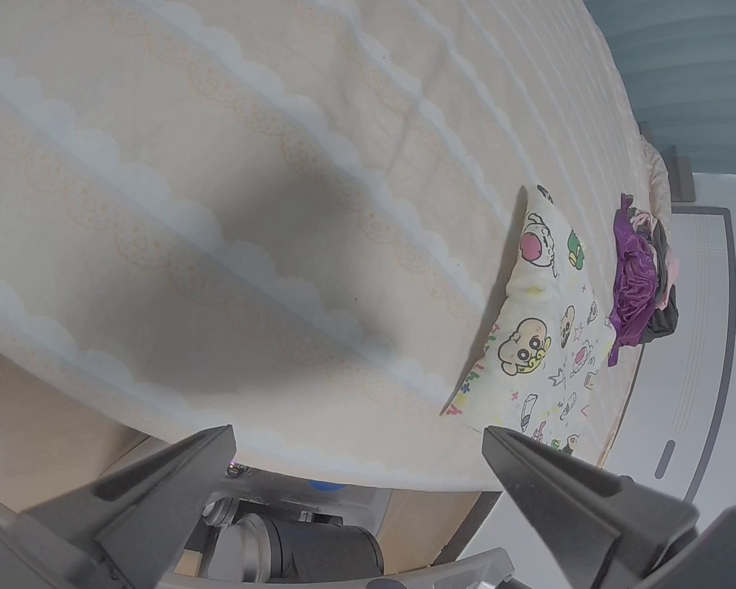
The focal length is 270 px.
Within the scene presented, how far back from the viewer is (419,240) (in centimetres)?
16.4

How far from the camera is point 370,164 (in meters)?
0.142

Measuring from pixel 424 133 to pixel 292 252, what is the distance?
0.384ft

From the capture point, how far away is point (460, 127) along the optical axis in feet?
0.580

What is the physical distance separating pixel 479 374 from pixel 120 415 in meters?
0.214

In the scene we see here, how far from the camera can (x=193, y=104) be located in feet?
0.298

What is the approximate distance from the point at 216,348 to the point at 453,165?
0.183 metres

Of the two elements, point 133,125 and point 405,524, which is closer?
point 133,125

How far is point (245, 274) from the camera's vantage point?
11.3cm

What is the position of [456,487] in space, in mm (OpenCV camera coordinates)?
(96, 204, 244)

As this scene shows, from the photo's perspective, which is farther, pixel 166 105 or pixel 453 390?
pixel 453 390

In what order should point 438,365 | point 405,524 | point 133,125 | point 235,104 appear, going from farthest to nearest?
1. point 405,524
2. point 438,365
3. point 235,104
4. point 133,125

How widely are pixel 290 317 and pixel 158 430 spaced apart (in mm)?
86

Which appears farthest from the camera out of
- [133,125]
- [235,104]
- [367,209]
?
[367,209]

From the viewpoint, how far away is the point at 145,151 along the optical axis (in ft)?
0.275

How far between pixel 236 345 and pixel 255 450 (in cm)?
6.3

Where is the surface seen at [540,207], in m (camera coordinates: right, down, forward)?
(0.145, -0.073, 0.201)

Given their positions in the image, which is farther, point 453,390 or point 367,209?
point 453,390

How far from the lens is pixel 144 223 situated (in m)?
0.088

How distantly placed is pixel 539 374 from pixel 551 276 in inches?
2.99

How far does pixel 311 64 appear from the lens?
0.381 feet

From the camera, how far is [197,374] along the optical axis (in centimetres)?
10.6

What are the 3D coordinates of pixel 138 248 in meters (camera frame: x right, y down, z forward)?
(-0.092, -0.019, 0.087)
